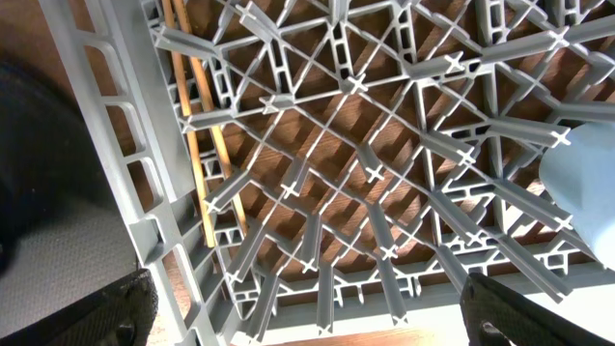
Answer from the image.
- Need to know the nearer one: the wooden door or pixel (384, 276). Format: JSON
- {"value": null}
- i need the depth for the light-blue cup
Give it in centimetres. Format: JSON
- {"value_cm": 19.7}
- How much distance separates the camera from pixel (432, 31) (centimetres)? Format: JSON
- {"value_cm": 24.4}
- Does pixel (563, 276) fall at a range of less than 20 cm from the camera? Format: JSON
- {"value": false}
